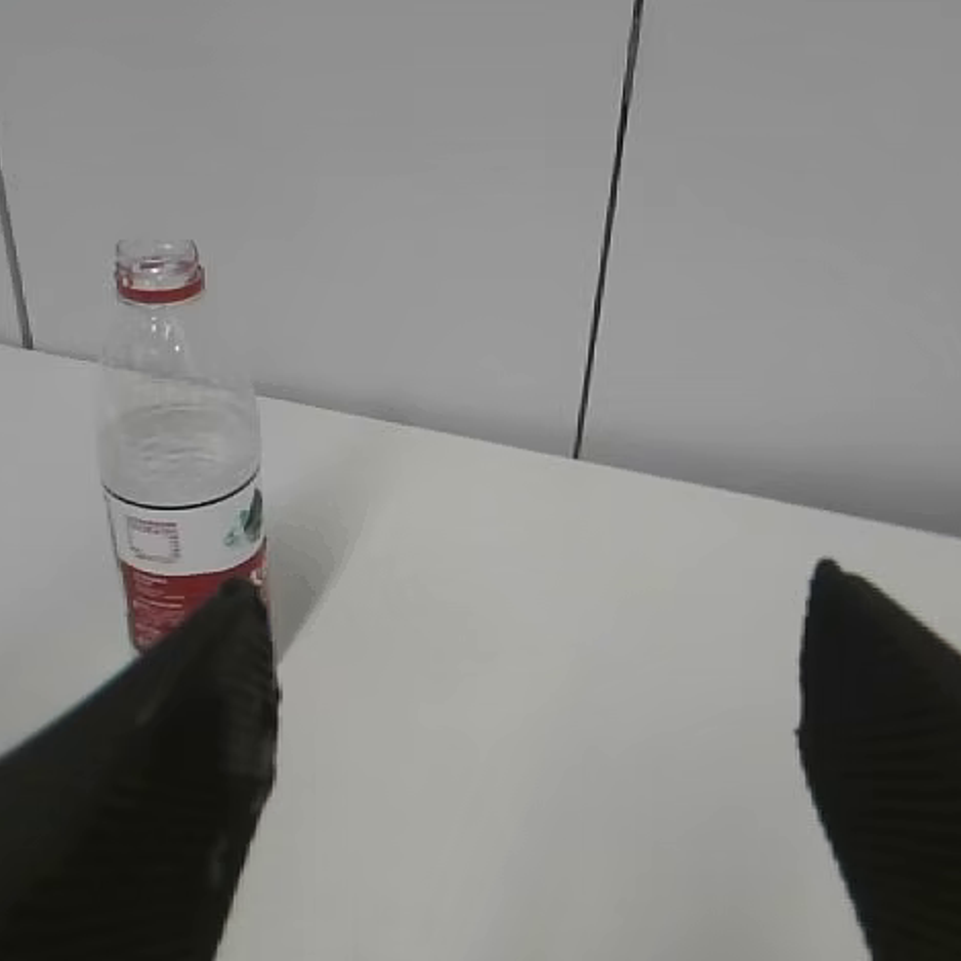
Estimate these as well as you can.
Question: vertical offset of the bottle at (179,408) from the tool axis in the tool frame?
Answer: Shift 8.2 centimetres down.

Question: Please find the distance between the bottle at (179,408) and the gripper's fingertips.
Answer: My estimate: 31.1 centimetres.

